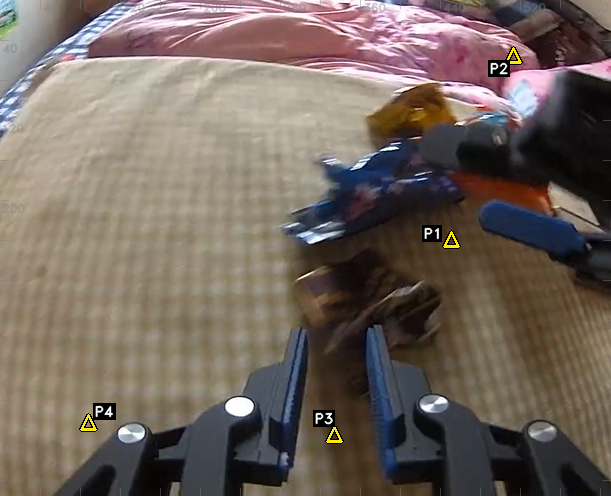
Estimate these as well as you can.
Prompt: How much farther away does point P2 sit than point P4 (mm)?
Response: 877 millimetres

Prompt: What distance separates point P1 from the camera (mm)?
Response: 215 millimetres

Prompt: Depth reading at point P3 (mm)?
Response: 139 millimetres

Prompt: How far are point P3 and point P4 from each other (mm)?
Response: 107 millimetres

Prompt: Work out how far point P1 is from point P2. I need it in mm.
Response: 1224 millimetres

